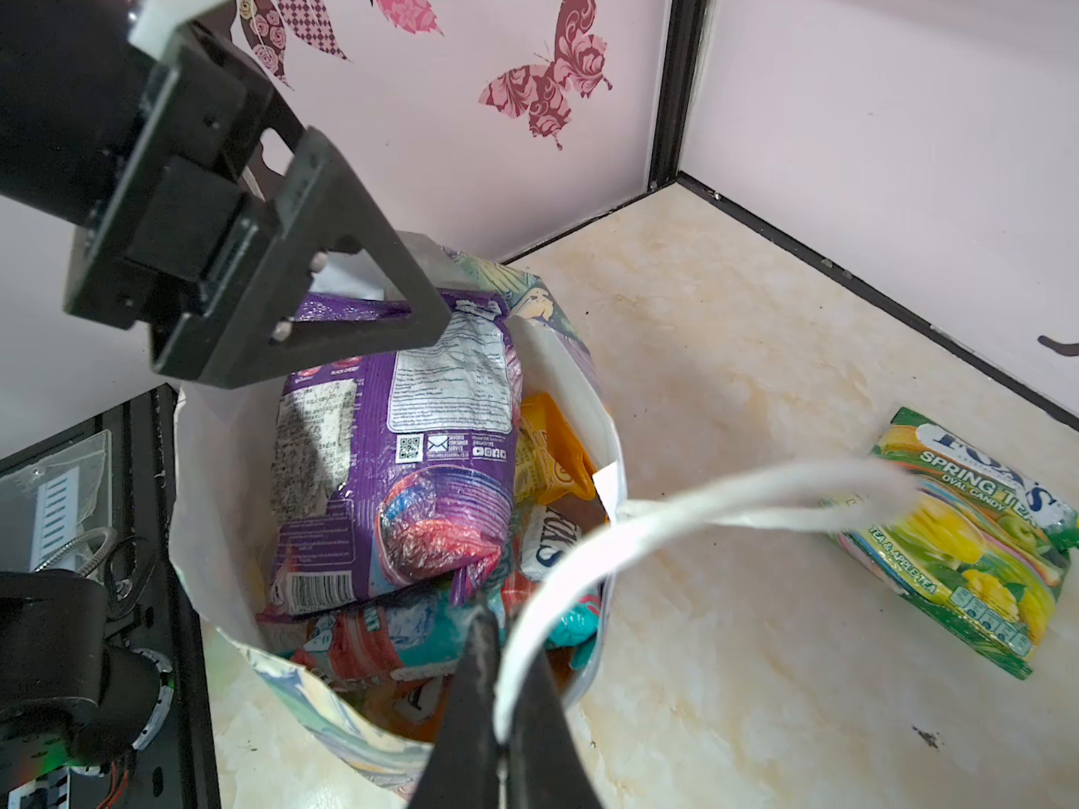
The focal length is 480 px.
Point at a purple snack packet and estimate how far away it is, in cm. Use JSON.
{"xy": [395, 435], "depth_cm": 20.7}
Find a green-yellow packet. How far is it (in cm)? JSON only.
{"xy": [971, 559], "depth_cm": 32.2}
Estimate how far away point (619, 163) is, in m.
0.698
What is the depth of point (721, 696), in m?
0.320
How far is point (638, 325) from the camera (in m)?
0.529
